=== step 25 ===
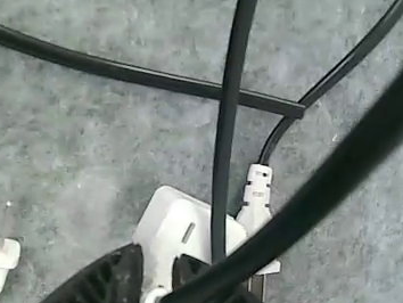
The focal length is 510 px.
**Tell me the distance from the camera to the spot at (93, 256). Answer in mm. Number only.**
169

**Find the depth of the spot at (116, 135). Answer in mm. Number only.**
167

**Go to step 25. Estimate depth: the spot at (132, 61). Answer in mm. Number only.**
166

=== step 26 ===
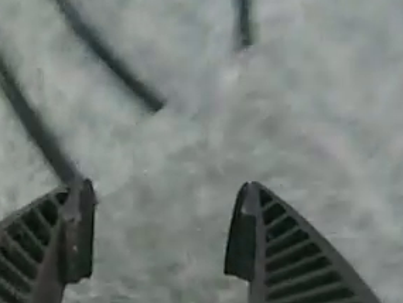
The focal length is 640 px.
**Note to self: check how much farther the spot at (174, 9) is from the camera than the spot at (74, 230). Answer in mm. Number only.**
90

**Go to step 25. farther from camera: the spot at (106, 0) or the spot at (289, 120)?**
spot at (289, 120)

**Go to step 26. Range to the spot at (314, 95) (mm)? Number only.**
219

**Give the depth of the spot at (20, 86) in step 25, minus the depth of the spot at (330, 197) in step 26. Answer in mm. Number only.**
-58

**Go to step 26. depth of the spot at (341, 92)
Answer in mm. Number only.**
225

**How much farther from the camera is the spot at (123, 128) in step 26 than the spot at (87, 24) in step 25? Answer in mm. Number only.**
28

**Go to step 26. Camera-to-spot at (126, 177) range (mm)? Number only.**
186

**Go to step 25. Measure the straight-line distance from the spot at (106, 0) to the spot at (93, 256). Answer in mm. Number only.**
82

